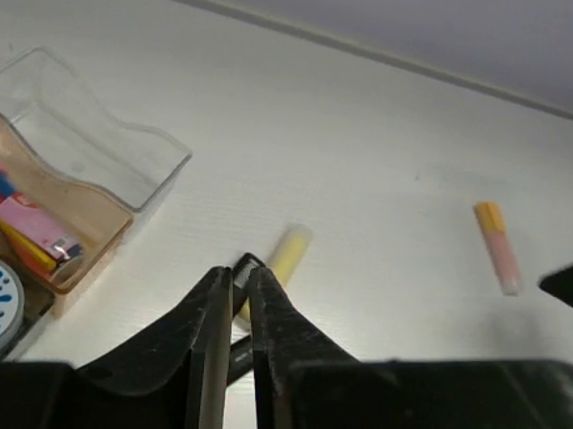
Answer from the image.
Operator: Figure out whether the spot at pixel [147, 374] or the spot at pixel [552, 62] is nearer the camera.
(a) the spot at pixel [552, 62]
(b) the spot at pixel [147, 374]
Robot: (b) the spot at pixel [147, 374]
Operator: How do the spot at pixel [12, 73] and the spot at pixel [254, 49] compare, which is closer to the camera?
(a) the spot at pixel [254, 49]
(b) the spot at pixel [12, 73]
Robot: (b) the spot at pixel [12, 73]
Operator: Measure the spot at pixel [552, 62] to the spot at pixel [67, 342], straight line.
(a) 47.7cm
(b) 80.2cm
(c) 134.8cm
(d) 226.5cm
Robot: (b) 80.2cm
